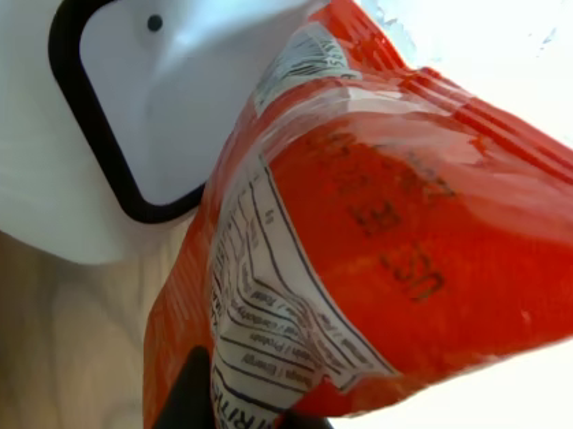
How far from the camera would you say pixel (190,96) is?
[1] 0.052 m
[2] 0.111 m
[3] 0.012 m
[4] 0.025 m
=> [2] 0.111 m
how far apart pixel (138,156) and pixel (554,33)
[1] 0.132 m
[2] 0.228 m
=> [1] 0.132 m
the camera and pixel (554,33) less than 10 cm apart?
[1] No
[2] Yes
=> [1] No
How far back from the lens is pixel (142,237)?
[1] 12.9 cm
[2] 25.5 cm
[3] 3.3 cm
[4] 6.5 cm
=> [1] 12.9 cm
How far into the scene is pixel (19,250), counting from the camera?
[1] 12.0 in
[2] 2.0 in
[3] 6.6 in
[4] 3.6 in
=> [3] 6.6 in
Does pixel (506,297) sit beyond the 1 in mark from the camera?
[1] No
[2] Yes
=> [2] Yes
